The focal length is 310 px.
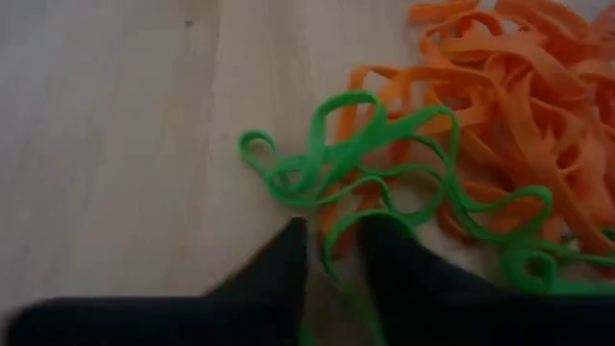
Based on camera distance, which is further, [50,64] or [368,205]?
[50,64]

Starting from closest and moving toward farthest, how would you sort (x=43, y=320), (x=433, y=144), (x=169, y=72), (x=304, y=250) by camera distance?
(x=43, y=320), (x=304, y=250), (x=433, y=144), (x=169, y=72)

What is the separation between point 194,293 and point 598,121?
0.146 meters

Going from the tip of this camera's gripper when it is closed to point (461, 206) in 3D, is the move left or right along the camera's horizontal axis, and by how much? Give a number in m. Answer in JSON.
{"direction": "right", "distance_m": 0.039}

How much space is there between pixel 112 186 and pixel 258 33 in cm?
8.9

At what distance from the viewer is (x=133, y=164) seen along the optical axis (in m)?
0.113

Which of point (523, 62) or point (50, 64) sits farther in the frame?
point (50, 64)

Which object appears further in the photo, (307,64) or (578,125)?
(307,64)

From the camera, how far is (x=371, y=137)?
4.09 inches

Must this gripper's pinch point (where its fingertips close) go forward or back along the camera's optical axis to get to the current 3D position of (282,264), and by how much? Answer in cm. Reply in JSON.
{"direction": "back", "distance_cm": 4.0}

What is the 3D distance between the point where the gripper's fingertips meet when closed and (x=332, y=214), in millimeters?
10

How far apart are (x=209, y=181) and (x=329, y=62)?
6.9 centimetres

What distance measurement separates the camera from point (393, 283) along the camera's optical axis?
0.076 m

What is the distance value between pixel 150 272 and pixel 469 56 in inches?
5.36

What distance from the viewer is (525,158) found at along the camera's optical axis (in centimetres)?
9.8

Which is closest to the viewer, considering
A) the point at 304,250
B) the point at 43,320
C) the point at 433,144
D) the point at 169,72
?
the point at 43,320

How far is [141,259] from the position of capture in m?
0.100

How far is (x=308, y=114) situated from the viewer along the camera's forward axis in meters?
0.119

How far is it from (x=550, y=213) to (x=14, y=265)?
0.170m

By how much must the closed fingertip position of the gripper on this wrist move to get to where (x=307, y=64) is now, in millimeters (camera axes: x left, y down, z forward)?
(11, -66, 21)

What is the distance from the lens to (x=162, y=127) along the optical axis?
0.120 metres

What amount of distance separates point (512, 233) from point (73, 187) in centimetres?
14.9

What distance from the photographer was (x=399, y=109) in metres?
0.112

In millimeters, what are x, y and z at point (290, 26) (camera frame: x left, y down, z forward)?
(9, -68, 142)

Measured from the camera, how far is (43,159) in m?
0.114

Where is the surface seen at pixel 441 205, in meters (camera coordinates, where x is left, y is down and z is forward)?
(-0.044, 0.010, 0.103)

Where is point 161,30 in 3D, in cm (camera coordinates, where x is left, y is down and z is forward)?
(6.7, -6.6, 14.1)
